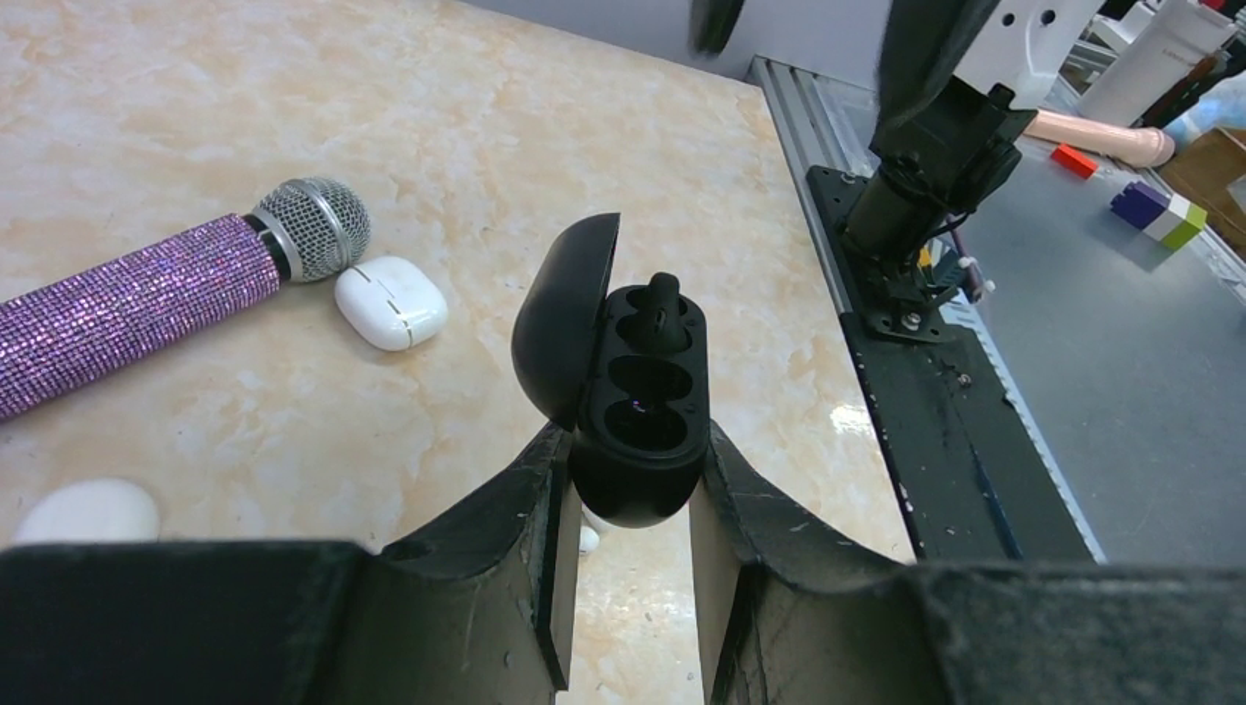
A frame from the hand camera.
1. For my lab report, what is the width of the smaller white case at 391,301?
About 4.4 centimeters.
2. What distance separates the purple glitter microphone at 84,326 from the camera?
24.6 centimeters or so.
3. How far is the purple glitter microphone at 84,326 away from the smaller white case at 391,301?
11.7 centimeters or so.
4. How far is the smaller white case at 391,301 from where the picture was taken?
Roughly 31.0 centimeters from the viewpoint.
